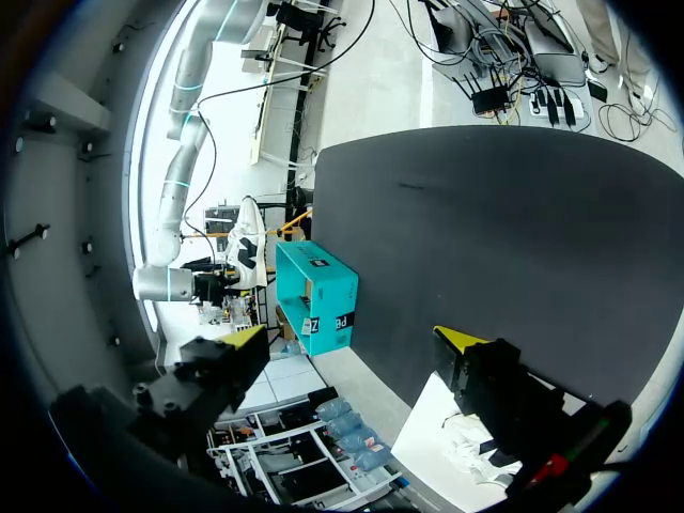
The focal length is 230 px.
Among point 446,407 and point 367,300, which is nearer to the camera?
point 446,407

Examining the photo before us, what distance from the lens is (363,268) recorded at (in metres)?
0.671

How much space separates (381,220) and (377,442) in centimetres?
251.7

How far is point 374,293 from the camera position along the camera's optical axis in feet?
2.073

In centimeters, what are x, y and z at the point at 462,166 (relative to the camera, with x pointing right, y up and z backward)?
(21.9, 16.2, -36.6)

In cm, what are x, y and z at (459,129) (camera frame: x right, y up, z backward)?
(22.0, 23.9, -35.6)

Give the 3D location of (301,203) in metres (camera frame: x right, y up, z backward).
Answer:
(-0.554, 0.591, -2.703)

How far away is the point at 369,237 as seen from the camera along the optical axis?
63.6 cm

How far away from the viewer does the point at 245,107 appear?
8.256 ft

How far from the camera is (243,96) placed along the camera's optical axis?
2.432m

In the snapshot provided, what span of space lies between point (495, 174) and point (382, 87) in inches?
71.47

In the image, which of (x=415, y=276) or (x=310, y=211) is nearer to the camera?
(x=415, y=276)

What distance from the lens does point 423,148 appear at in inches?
17.30

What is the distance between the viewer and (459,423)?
1.088 feet

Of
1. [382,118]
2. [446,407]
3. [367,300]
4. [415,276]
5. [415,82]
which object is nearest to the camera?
[446,407]

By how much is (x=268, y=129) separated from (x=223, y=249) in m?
1.864

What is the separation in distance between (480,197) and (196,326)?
4.106 meters

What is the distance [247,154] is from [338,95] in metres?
1.522

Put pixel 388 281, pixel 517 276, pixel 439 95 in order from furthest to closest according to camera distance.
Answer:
1. pixel 439 95
2. pixel 388 281
3. pixel 517 276

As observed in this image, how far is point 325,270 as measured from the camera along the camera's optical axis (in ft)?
2.285

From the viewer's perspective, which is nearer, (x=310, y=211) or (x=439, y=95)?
(x=439, y=95)

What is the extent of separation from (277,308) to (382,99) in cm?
343.6

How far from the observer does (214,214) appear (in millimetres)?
2519
